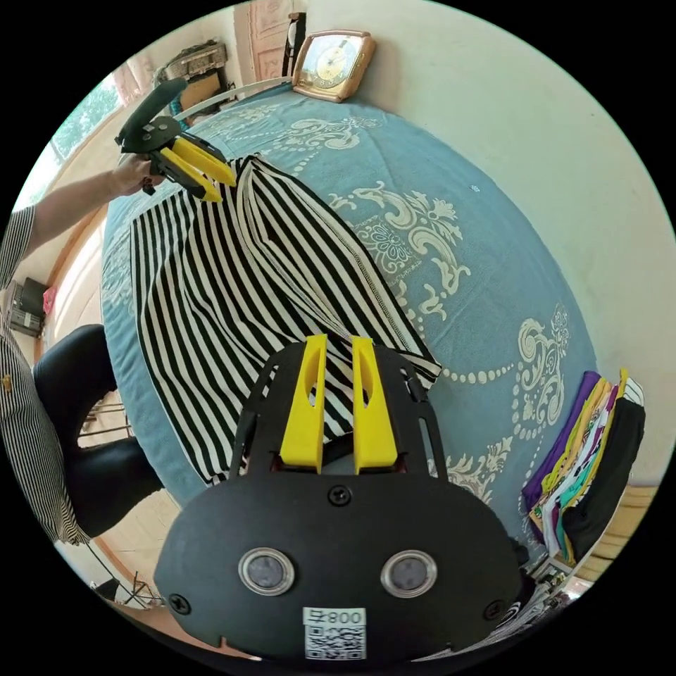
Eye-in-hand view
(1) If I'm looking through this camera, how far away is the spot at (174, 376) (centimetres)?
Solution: 18.1 cm
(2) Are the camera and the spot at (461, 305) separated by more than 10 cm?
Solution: yes
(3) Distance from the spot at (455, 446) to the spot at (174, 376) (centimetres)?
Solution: 34.6 cm
